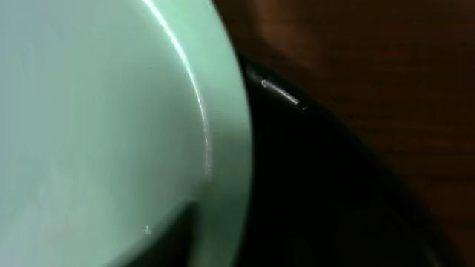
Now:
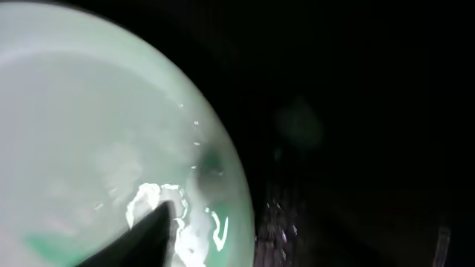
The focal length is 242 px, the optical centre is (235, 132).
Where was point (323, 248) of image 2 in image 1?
on the gripper
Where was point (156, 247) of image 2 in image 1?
on the gripper
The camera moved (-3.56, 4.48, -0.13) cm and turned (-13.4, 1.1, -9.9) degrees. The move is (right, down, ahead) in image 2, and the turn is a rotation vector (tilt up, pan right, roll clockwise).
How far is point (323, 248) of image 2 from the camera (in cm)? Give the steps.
Same point in image 1: it moves with the camera, so can't triangulate
Estimated depth ≈ 7.3 cm
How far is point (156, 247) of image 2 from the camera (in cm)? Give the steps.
Same point in image 1: it moves with the camera, so can't triangulate
Estimated depth ≈ 7.5 cm
